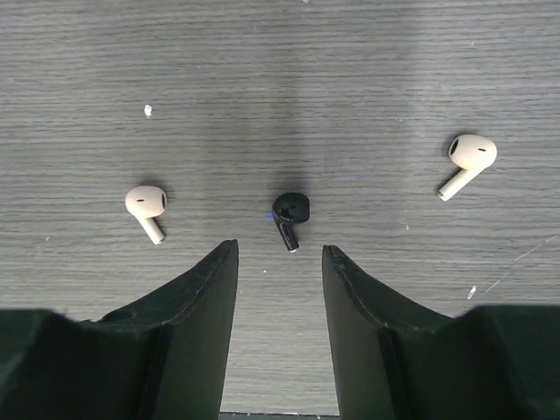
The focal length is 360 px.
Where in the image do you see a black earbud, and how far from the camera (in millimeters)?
[289,213], 164 millimeters

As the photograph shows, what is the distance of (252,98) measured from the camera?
0.155 meters

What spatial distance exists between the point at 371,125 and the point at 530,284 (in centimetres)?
12.1

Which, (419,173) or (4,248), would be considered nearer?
(419,173)

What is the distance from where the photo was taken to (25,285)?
20.0cm

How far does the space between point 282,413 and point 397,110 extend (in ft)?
0.642

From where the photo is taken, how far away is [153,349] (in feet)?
0.182

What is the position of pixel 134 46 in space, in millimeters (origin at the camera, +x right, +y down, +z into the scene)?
(-62, -69, 150)

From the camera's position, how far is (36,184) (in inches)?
6.94

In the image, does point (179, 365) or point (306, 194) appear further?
point (306, 194)

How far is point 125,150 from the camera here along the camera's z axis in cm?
16.7

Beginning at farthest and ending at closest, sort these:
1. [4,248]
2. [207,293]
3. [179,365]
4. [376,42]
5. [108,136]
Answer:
[4,248], [108,136], [376,42], [207,293], [179,365]

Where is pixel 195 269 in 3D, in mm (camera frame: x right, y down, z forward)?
(-26, 18, 110)

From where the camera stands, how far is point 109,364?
4.8cm

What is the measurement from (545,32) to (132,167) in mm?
186

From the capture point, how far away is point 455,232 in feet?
0.570

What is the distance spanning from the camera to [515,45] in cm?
14.2

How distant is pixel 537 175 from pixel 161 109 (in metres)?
0.174
